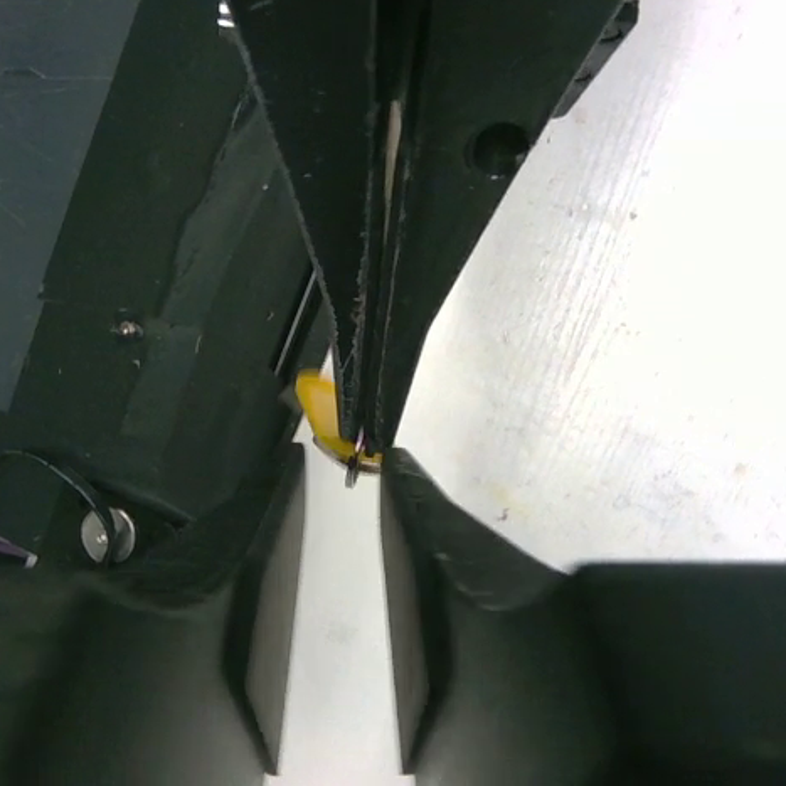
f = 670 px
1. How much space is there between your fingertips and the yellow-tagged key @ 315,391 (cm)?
2.2 centimetres.
